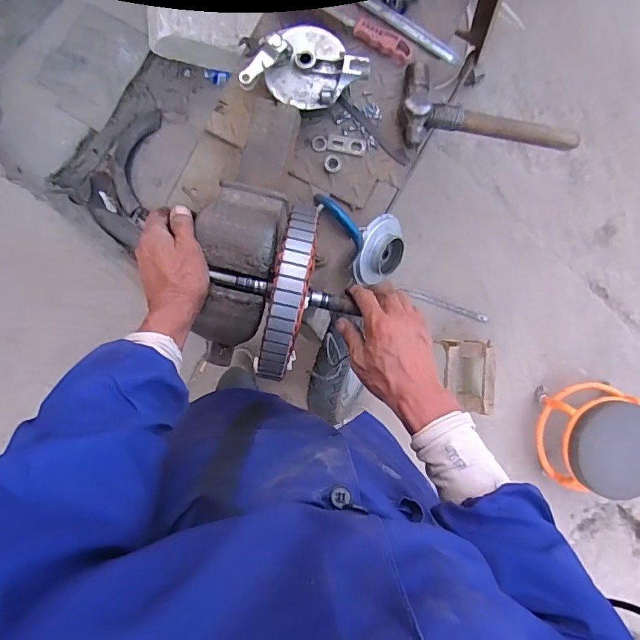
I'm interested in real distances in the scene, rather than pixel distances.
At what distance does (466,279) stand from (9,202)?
136.5 cm

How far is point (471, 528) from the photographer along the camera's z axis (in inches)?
14.97

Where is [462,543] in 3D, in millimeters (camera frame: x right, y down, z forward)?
(97, 152, 309)

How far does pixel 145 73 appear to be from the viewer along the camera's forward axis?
1353 mm

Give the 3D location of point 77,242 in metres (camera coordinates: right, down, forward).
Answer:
(-0.725, -0.232, 1.355)

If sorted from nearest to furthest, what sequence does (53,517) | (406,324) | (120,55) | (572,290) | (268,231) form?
1. (53,517)
2. (406,324)
3. (268,231)
4. (120,55)
5. (572,290)

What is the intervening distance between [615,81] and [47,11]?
1.882 m

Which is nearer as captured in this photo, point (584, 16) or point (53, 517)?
point (53, 517)

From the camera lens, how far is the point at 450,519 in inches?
15.46

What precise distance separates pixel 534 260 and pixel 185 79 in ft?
4.230

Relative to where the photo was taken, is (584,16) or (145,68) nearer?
(145,68)

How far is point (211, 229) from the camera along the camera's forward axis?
51.8cm

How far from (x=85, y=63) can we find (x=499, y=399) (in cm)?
160.2

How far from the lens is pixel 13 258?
4.290 feet

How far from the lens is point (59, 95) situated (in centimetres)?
126.1

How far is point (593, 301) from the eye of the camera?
5.094ft

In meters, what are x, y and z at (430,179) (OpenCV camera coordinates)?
(0.358, -0.457, 1.472)

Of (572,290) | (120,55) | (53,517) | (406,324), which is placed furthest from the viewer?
(572,290)

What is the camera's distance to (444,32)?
757 mm

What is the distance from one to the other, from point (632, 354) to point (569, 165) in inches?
27.34

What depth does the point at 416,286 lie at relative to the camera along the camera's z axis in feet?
5.003

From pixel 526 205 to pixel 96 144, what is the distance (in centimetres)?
138.5

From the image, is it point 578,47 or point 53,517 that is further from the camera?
point 578,47
